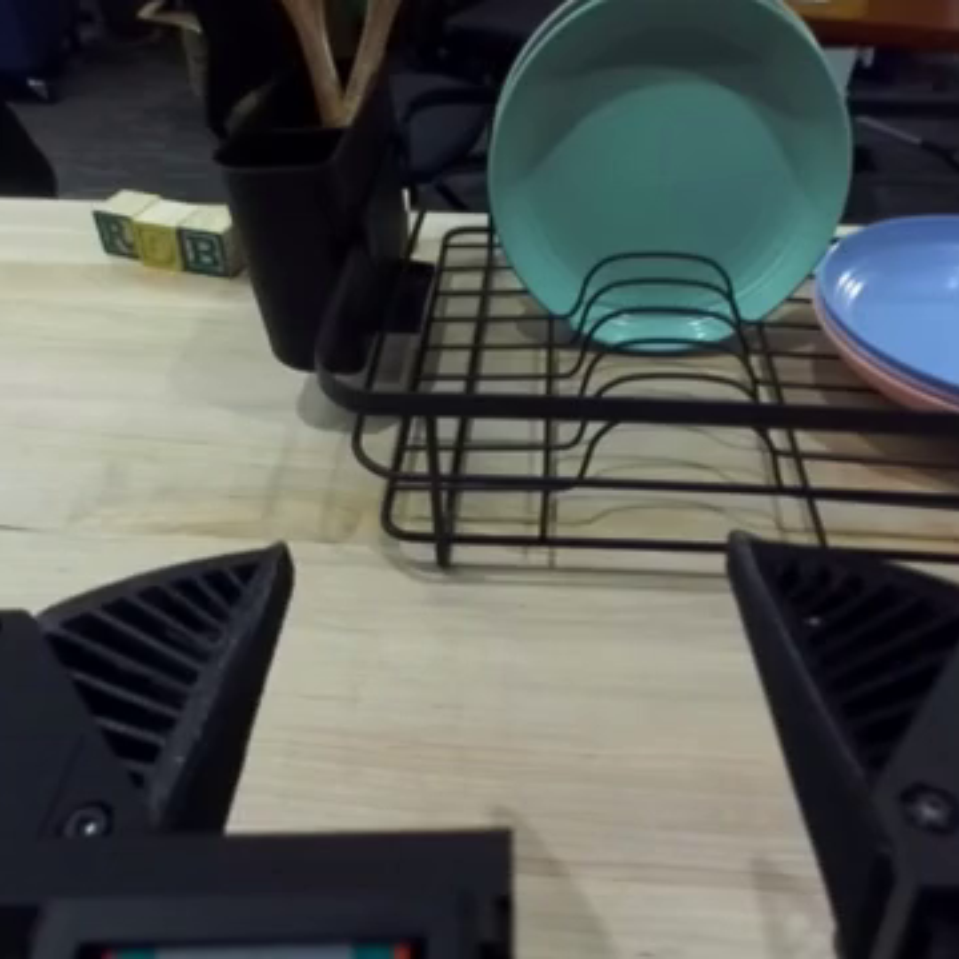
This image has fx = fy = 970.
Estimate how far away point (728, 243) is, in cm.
50.2
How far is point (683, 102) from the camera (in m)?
0.479
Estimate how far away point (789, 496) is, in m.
0.432
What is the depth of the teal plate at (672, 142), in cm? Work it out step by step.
True size ~ 17.7 cm
Edges: (491, 175), (848, 175)
Apparent size = 848 - 491 = 357 px
Depth = focal length * true size / apparent size = 970 * 17.7 / 357 = 48.1 cm
